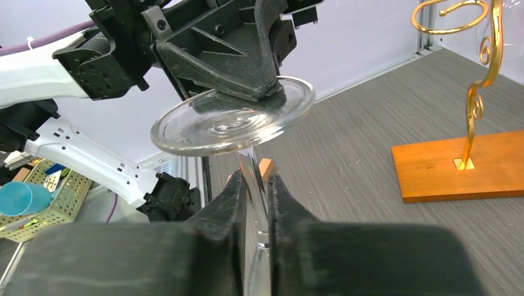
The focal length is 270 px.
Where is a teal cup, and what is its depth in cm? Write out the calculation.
Location: (26, 198)
Edge pixels: (26, 182), (26, 214)
Size in the image = 214 − 182 = 32 px
Actual size ≈ 7.9 cm
Depth = focal length × actual size ÷ size in the image = 270 × 7.9 ÷ 32 = 66.7 cm
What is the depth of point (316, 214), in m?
0.507
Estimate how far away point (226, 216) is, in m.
0.085
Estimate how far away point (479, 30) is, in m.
0.610
